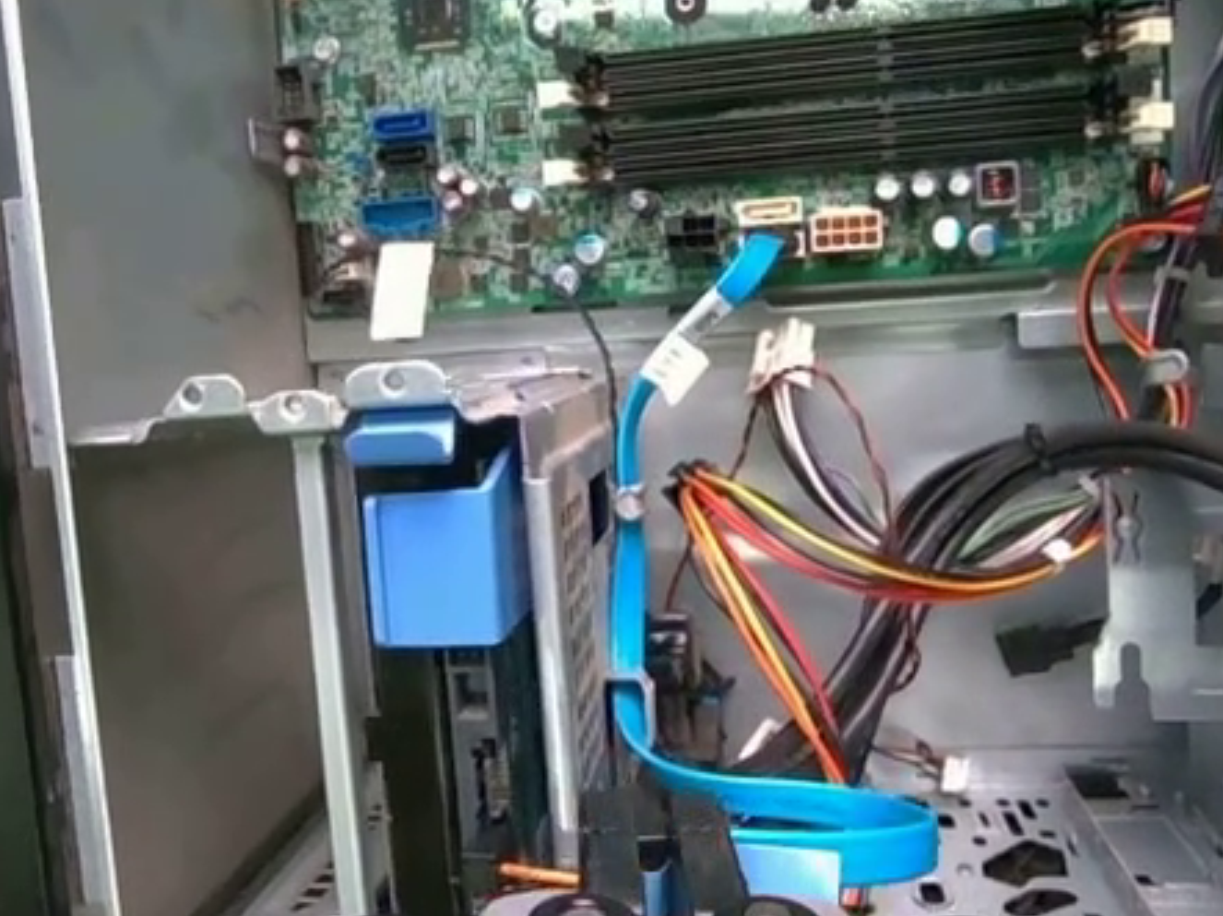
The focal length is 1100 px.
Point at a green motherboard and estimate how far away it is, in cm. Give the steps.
Position in the image: (623, 4)
Endpoints: (282, 29), (1167, 14)
Span in pixels = √((1167 - 282)² + (29 - 14)²) = 885 px
Actual span ≈ 24.0 cm
Depth = focal length × actual span / span in pixels = 1100 × 24.0 / 885 = 29.8 cm
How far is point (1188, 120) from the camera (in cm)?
28.6
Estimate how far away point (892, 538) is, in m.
0.276
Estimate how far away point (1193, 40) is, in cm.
28.8
